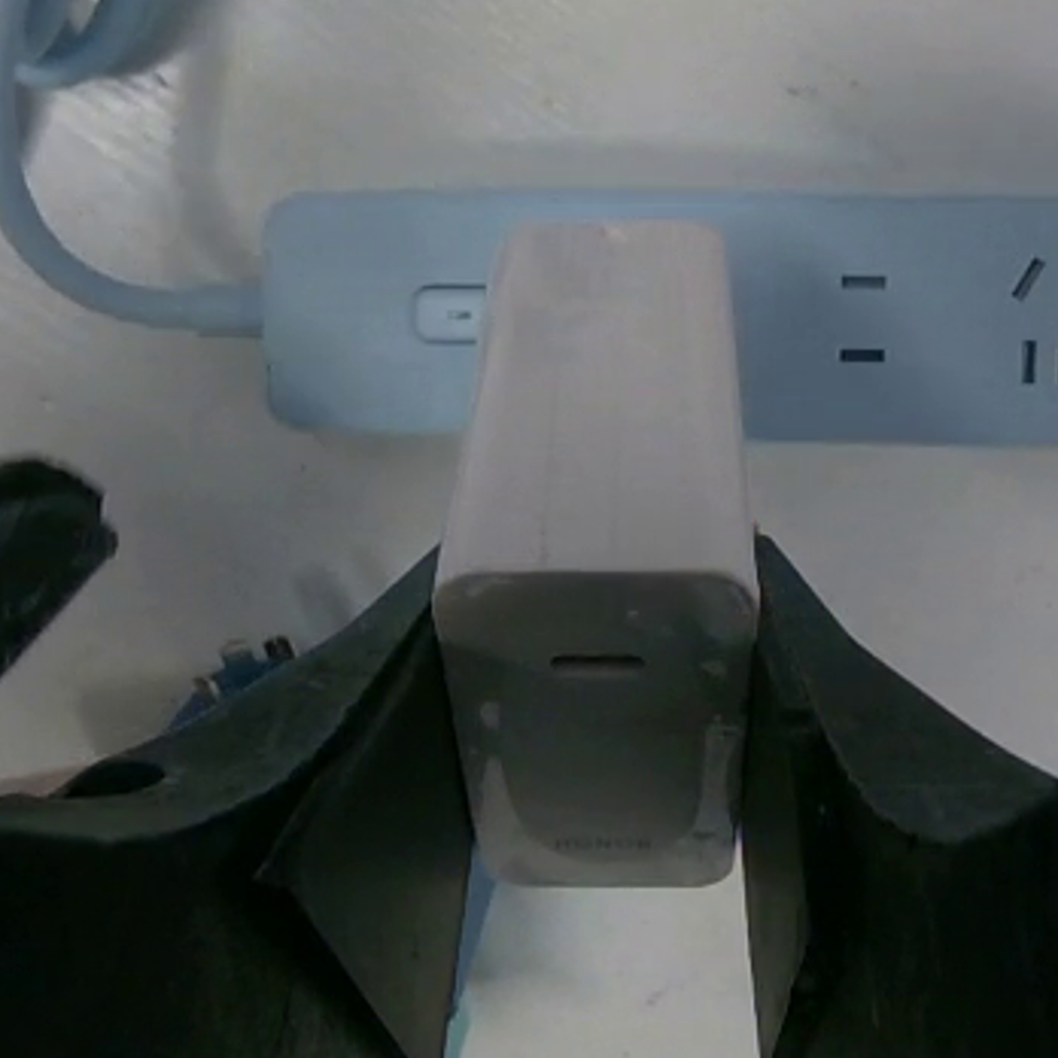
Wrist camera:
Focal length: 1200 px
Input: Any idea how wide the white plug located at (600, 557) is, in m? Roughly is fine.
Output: It's about 0.03 m across.
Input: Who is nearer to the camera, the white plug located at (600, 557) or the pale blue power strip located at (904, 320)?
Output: That would be the white plug.
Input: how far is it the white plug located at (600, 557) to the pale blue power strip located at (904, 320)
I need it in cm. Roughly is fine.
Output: Roughly 12 cm.
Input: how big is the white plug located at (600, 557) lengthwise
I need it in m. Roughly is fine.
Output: It measures roughly 0.07 m.
